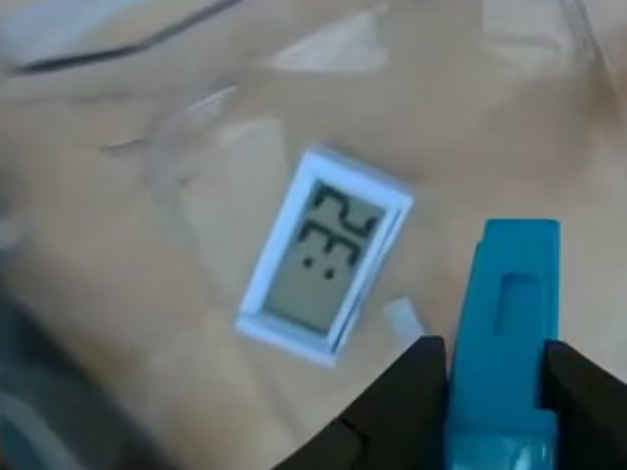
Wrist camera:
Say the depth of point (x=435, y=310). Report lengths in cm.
Roughly 22 cm from the viewpoint.
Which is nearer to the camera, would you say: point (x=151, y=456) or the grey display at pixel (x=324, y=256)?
Going with the grey display at pixel (x=324, y=256).
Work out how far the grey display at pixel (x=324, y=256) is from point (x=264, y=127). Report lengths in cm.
Somewhere around 4 cm.
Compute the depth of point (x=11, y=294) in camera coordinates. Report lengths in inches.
Roughly 9 in.
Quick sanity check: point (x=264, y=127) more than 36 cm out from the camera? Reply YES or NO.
NO
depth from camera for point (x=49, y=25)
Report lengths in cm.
Looks like 21 cm.
